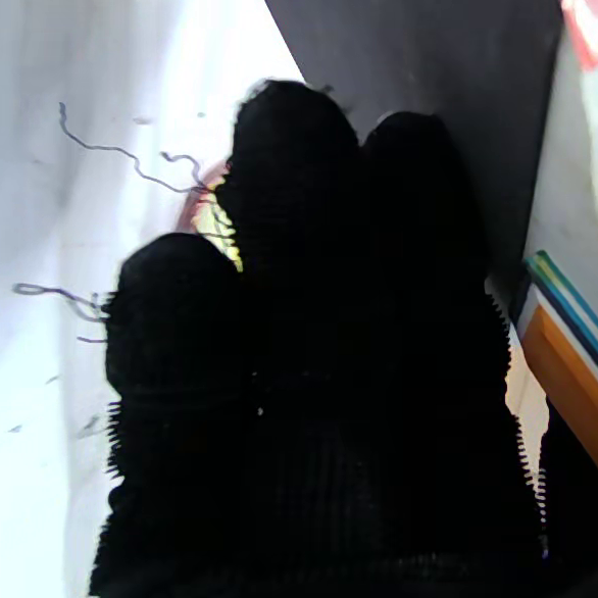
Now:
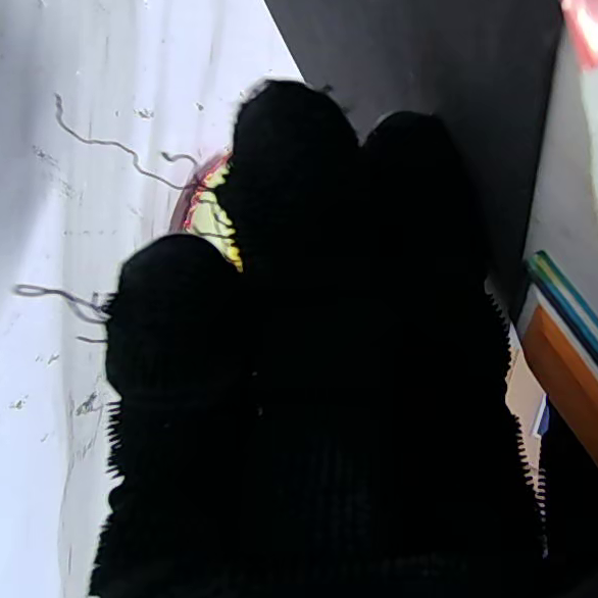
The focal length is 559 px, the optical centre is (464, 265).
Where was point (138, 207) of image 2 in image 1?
[139, 214]
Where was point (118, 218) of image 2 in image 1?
[119, 225]
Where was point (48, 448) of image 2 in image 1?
[49, 473]
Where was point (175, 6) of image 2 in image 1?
[172, 8]
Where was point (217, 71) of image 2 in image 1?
[218, 77]
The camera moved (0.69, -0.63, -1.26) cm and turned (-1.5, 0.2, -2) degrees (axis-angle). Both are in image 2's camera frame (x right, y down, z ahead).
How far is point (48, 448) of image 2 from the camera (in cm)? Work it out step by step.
In image 1: (49, 473)
Lens distortion: small
With the camera's turn undone = (49, 473) rotated by (1.5, -0.2, 2) degrees = (43, 443)
Disparity in x = 43 - 48 = -5 px, too small to triangulate
Depth ≈ 26.9 cm
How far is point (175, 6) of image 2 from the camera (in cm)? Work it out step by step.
In image 1: (172, 8)
Lens distortion: small
With the camera's turn undone = (172, 8) rotated by (1.5, -0.2, 2) degrees = (175, -21)
Disparity in y = -21 - 6 = -27 px
Pixels from centre = -21 - 265 = -286 px
Depth = (focal length * move down - pixels from centre * move ahead) / disparity = (559 * (-0.63) - (-286) * (-1.26)) / (-27) = (-352.17 - 360.36) / (-27) = -712.53 / (-27) = 26.4 cm
